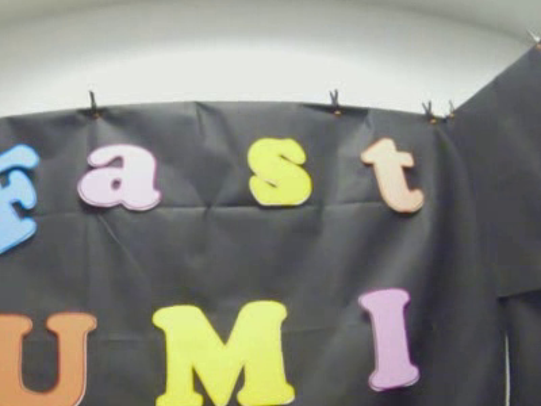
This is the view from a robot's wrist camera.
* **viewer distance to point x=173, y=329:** 1.05 m
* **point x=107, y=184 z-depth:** 1.24 m
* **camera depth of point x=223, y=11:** 2.41 m
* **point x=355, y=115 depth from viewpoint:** 1.67 m
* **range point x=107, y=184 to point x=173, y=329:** 0.52 m
